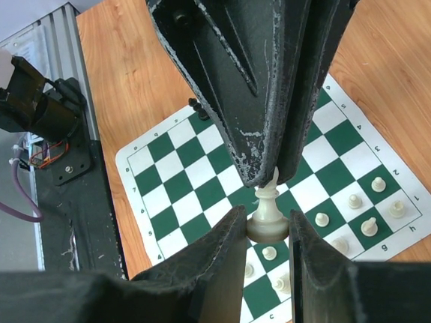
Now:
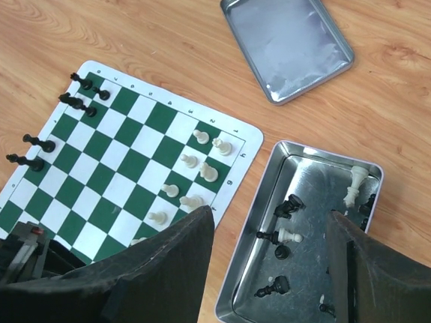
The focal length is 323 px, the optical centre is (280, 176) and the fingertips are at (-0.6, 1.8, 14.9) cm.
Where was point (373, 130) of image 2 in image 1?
out of view
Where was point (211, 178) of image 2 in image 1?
[368, 233]
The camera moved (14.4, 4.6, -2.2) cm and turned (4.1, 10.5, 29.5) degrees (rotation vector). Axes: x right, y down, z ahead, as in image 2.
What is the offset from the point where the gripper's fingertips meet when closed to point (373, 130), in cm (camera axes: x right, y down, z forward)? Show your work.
In image 1: out of view, so can't triangulate
Depth by eye ~ 36.8 cm
Right of the camera = (x - centre x) * depth / focal length = (373 - 280) * 36.8 / 323 = 10.6 cm
Down from the camera = (y - centre y) * depth / focal length = (130 - 176) * 36.8 / 323 = -5.2 cm
From the fingertips = (right, down, depth) - fingertips = (10.6, -5.2, 36.8) - (-0.6, 1.8, 14.9) = (11.2, -7.0, 21.9) cm
Would the fingertips close on that exact spot? no
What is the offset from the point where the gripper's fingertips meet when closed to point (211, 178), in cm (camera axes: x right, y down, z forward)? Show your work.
In image 1: (368, 233)
Lens distortion: small
Corrected for the turn = (368, 233) rotated by (-4.1, -10.5, -29.5) degrees = (331, 219)
Disparity in x = 331 - 211 = 120 px
Pixels from centre = 331 - 280 = 51 px
Depth = (focal length * move right - pixels from centre * move ahead) / disparity = (323 * 14.4 - 51 * (-2.2)) / 120 = (4651.2 - (-112.2)) / 120 = 4763.4 / 120 = 39.7 cm
Right of the camera = (x - centre x) * depth / focal length = (211 - 280) * 39.7 / 323 = -8.5 cm
Down from the camera = (y - centre y) * depth / focal length = (178 - 176) * 39.7 / 323 = 0.2 cm
From the fingertips = (right, down, depth) - fingertips = (-8.5, 0.2, 39.7) - (-0.6, 1.8, 14.9) = (-7.9, -1.6, 24.8) cm
Would the fingertips close on that exact spot? no
